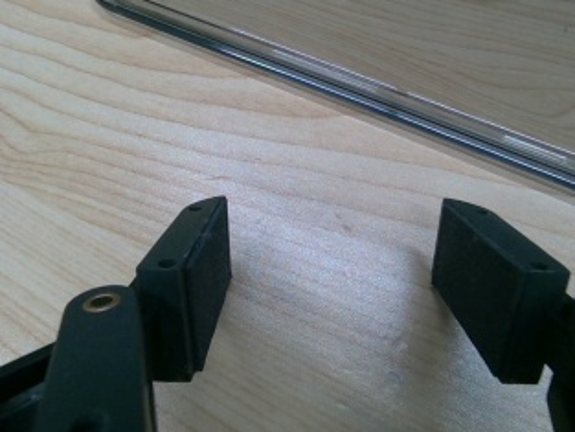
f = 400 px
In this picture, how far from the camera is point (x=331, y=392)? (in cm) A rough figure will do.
9
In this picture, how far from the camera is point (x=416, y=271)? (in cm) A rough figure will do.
11
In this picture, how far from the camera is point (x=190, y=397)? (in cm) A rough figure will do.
9
